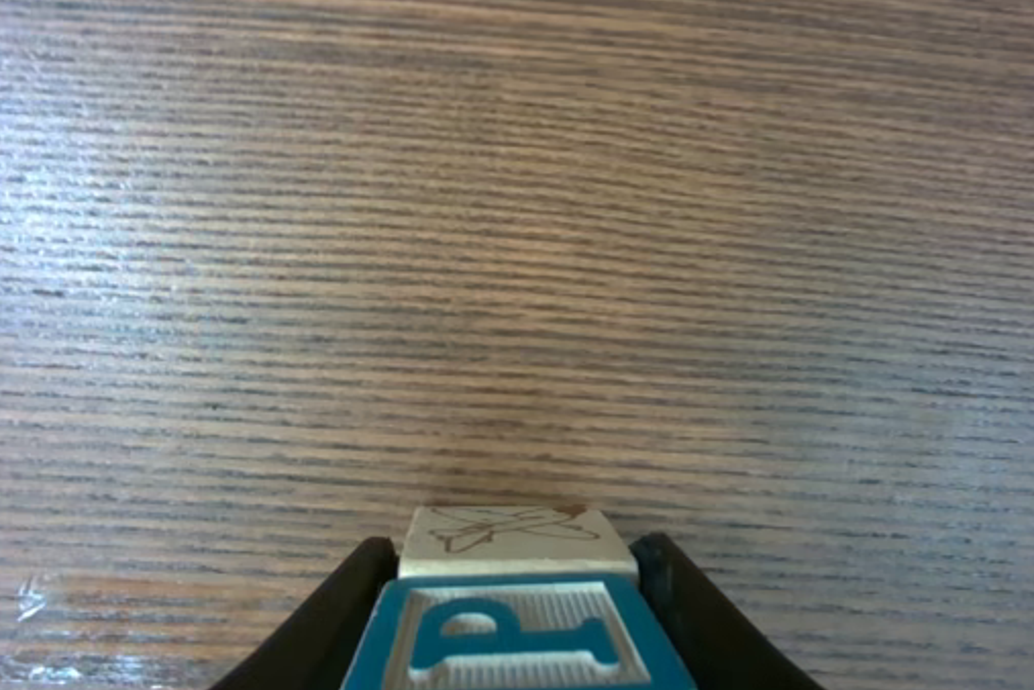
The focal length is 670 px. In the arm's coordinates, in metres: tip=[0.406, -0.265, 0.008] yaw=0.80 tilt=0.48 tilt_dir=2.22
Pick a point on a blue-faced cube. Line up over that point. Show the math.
Blue-faced cube: at (476, 639)
Where the gripper would land: (515, 572)
Offset right in the picture ≈ -0.006 m
Offset up in the picture ≈ 0.003 m
Picture right, in the arm's axes = (cos(yaw), sin(yaw)) = (cos(0.80), sin(0.80)) = (0.697, 0.717)
Picture up, in the arm's axes = (-sin(yaw), cos(yaw)) = (-0.717, 0.697)
Move = offset right * picture right + offset up * picture up = -0.006 * (0.697, 0.717) + 0.003 * (-0.717, 0.697) = (-0.006, -0.002) m
New position = tip + move = (0.406, -0.265) + (-0.006, -0.002) = (0.400, -0.267) m
Distance to move = sqrt((-0.006)^2 + (-0.002)^2) = 0.006 m
Lined up already (within 0.02 m)? 0.006 < 0.02, so yes
